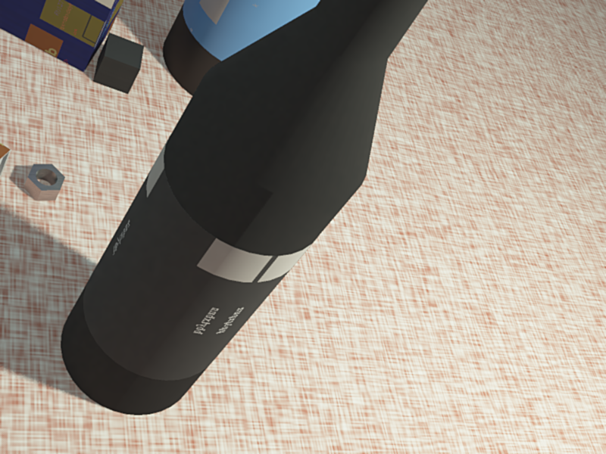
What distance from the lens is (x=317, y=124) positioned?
31.1cm

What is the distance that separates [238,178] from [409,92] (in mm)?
463

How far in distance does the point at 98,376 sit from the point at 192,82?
254mm

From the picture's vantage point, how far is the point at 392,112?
0.728 meters

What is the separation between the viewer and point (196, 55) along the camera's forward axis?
59.9cm

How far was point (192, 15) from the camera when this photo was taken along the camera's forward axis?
0.592 m

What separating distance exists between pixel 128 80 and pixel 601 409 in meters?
0.408

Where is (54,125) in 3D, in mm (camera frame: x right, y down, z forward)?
(-154, -63, 541)

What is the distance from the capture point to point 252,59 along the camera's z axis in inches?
12.55

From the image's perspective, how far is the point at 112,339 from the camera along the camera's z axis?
40.9 cm

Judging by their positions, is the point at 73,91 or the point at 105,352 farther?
the point at 73,91

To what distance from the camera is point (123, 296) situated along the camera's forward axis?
0.391 m

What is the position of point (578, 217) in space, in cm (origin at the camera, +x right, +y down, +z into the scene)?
(24.3, -0.8, 77.0)

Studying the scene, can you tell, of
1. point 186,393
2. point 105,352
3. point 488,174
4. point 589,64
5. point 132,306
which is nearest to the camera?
point 132,306

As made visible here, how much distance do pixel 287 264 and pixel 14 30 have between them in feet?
1.001

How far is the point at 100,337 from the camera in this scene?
0.414m

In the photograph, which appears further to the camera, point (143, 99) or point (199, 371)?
point (143, 99)

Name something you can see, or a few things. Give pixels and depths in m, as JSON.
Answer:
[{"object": "nut", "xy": [47, 175], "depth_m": 0.509}]
